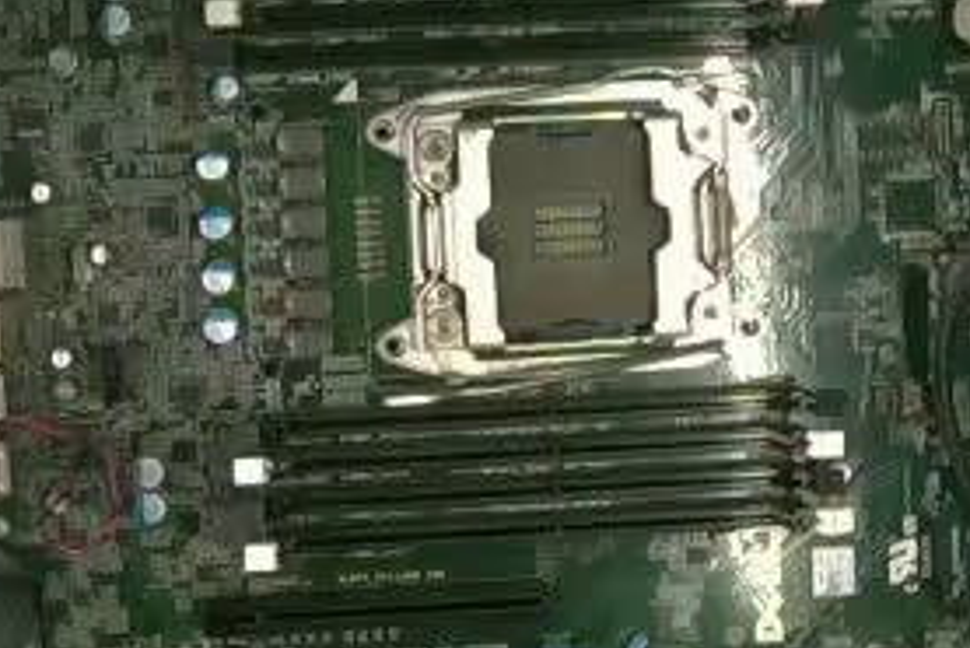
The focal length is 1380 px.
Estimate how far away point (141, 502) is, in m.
0.36
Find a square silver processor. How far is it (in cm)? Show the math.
Location: (579, 208)
Edges: (415, 235), (750, 215)
Apparent size = √((750 − 415)² + (235 − 215)²) = 336 px
Physical size ≈ 8.9 cm
Depth = focal length × physical size / apparent size = 1380 × 8.9 / 336 = 36.6 cm
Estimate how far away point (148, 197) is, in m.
0.36
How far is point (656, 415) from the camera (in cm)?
36.2
